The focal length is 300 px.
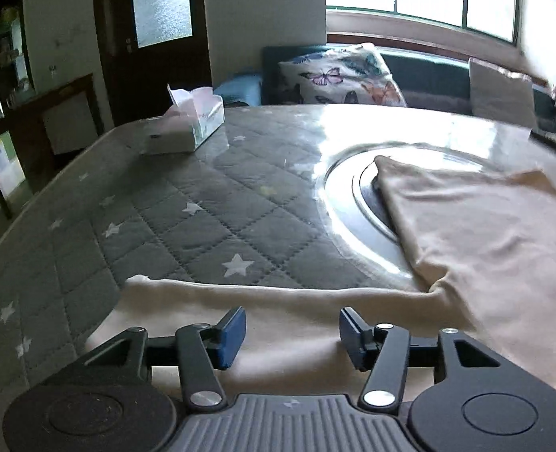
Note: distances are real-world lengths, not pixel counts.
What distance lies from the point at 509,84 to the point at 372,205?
205.5 centimetres

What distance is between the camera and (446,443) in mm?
36

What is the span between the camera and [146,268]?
0.229m

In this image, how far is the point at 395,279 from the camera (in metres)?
0.207

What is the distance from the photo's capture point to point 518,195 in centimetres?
28.8

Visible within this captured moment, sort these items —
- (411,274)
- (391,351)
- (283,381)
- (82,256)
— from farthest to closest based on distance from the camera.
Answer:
(82,256) > (411,274) > (283,381) > (391,351)

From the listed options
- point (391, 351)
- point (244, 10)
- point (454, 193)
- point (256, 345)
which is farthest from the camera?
point (244, 10)

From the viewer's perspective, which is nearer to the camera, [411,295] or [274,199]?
[411,295]

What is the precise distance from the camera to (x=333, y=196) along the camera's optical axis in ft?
0.990

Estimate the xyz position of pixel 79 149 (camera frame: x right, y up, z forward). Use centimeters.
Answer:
(-172.6, 68.2, 209.9)

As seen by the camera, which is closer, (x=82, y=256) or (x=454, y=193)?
(x=82, y=256)

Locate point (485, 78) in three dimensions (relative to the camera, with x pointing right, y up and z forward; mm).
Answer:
(1349, 1007, 1427)

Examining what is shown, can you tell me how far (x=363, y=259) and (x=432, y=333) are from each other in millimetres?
83

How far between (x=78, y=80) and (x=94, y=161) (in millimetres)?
1960

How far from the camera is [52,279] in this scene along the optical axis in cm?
22.2

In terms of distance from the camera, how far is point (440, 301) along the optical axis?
0.165 metres

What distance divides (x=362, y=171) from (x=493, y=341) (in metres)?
0.248

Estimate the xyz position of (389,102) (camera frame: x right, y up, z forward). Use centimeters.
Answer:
(59.0, 67.0, 142.0)

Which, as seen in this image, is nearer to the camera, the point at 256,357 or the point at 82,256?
the point at 256,357

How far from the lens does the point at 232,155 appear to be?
0.388m

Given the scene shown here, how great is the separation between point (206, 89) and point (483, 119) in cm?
60.5

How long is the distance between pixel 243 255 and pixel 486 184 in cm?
31.0

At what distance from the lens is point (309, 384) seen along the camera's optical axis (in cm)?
14.5
